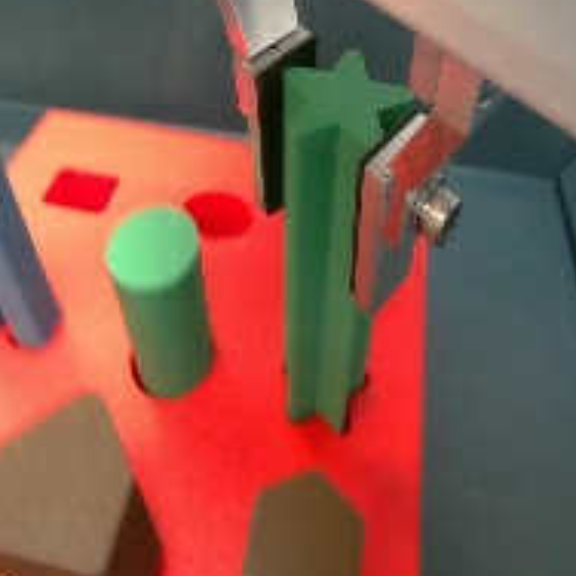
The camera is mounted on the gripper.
How far off is the surface at (x=68, y=442) from whoever took this picture in cm?
12.9 centimeters.

camera to the surface at (x=393, y=491) distance pls
In cm, please.
17.5 centimeters.

Can you tell how far the surface at (x=62, y=562) is from the camera in cm?
11.2 centimeters.

distance from camera to the surface at (x=525, y=326) in cm?
28.1 centimeters.

How far away from the viewer does the surface at (x=13, y=29) sit in cm?
36.6 centimeters.

Can you measure the surface at (x=393, y=491) to the surface at (x=38, y=451) in cm?
11.9 centimeters.

What is the depth value of the surface at (x=38, y=451) in cm?
12.8 centimeters.

How far would I have to move to get from the surface at (x=62, y=562) to the surface at (x=188, y=93) in a straight line in cm?
30.0 centimeters.

